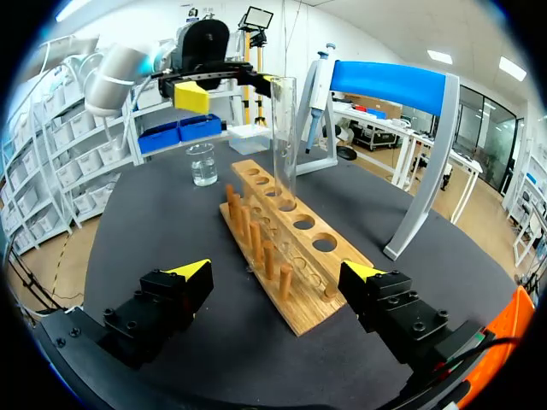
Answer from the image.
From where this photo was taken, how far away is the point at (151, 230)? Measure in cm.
Depth: 26.6 centimetres.
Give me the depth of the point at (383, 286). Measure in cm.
Depth: 6.4 centimetres.
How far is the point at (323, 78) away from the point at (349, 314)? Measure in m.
Estimated: 0.357 metres.
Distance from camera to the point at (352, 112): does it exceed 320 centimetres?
no
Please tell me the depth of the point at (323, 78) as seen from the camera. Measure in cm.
About 25.9 centimetres from the camera.
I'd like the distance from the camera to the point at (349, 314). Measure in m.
Maybe 0.159 metres.
